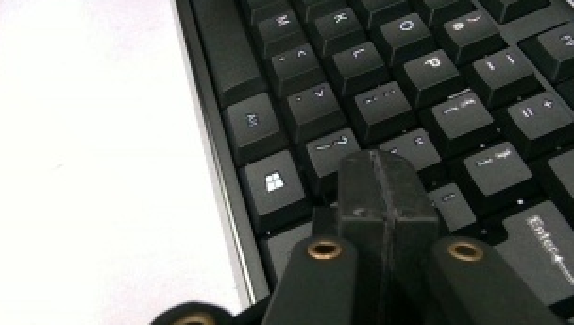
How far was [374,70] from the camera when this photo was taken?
5.09 inches

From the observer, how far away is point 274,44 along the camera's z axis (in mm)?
146

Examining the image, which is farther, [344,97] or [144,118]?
[144,118]

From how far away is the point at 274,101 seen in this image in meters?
0.140

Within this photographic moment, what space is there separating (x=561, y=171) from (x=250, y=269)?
0.086 meters

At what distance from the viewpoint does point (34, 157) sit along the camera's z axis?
0.549 ft

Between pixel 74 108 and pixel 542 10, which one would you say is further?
pixel 74 108

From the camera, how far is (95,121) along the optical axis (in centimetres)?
17.0

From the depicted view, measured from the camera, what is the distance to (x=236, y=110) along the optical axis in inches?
5.36

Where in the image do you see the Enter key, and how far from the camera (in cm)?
(554, 254), 9.1 cm

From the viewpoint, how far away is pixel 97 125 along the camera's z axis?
0.169m

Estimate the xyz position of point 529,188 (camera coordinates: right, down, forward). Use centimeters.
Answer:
(6.3, 0.7, 10.1)

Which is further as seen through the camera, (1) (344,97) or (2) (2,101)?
(2) (2,101)

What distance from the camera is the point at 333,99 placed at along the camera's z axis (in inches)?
5.04

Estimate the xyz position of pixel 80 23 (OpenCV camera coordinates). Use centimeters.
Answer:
(-9.7, -6.6, 20.3)

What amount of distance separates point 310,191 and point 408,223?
0.055m

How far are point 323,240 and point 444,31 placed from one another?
95 millimetres

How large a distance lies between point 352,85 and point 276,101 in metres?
0.026
